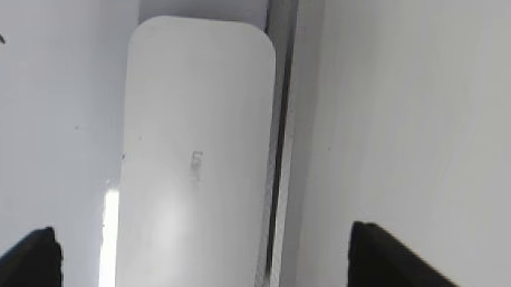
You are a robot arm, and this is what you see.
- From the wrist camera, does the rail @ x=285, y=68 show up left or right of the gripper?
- The rail @ x=285, y=68? right.
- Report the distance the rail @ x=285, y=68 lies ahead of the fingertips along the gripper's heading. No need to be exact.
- Estimated 14 cm.
